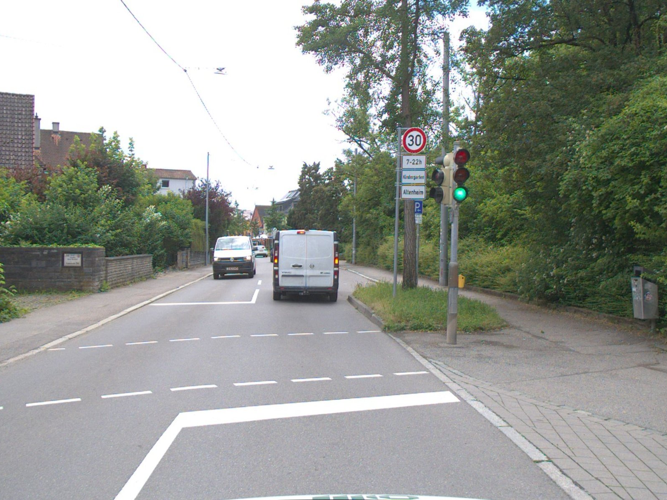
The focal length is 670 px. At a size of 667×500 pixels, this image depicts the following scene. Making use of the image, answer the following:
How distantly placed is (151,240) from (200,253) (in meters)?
10.7

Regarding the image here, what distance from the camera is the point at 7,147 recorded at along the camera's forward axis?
39009mm

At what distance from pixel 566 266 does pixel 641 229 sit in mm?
4123

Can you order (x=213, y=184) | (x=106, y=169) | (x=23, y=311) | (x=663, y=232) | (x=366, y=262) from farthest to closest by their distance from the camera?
1. (x=213, y=184)
2. (x=366, y=262)
3. (x=106, y=169)
4. (x=23, y=311)
5. (x=663, y=232)

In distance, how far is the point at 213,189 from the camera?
56.4 meters

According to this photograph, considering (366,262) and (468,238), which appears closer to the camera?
(468,238)

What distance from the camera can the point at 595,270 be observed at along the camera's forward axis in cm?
1413

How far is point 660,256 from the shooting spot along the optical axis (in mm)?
11479

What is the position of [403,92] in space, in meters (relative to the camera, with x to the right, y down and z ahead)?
(1.84, -3.96, 17.70)

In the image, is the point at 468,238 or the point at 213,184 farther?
the point at 213,184

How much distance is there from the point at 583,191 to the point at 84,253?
14.2 m

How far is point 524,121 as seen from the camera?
17094 millimetres

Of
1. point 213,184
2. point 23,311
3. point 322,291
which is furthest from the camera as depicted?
point 213,184

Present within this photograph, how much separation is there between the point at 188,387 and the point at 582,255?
34.3 ft

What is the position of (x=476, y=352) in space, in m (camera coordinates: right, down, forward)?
(2.18, 1.50, 10.30)

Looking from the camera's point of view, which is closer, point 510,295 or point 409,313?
point 409,313

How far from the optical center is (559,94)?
16039 millimetres

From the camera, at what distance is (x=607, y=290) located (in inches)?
538

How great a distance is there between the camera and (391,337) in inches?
476

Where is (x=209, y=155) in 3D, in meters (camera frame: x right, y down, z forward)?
(-9.46, -6.86, 51.08)

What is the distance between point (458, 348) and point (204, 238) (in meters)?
39.6

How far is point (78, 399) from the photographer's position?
6.89 metres

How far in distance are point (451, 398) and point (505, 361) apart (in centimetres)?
268
